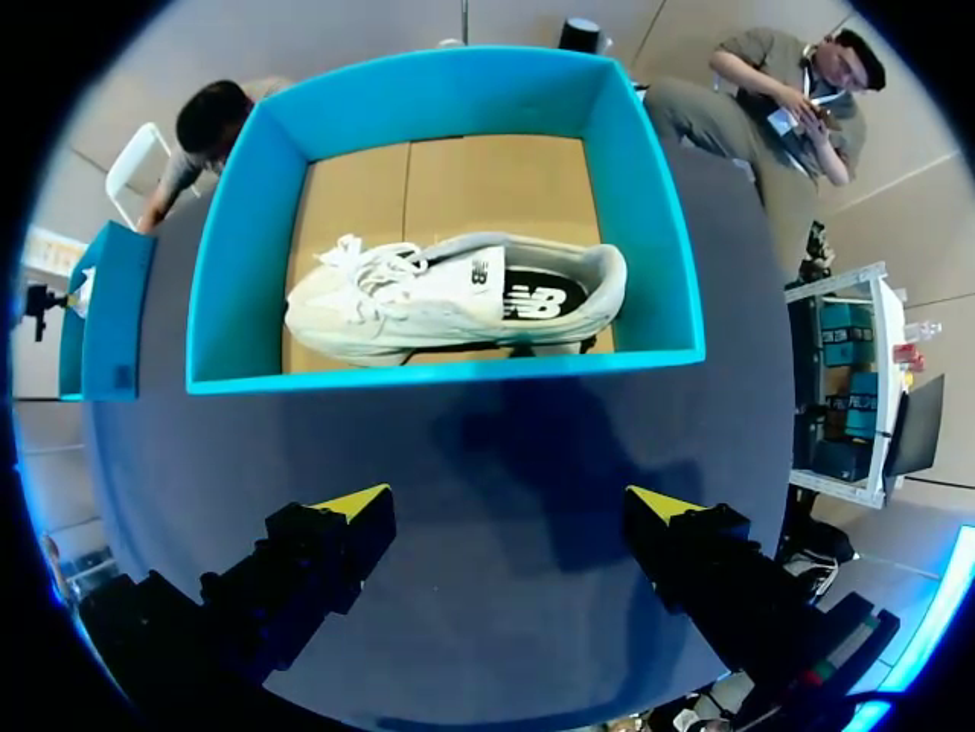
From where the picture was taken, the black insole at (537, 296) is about 26.3 centimeters away.
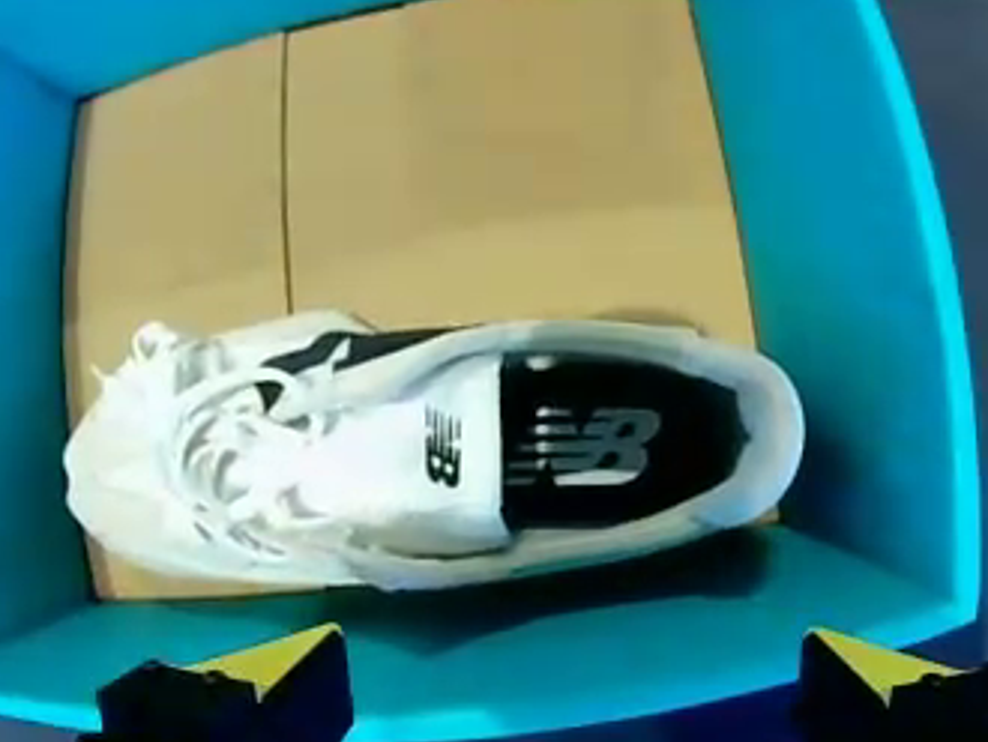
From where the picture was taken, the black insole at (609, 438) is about 22.8 centimeters away.
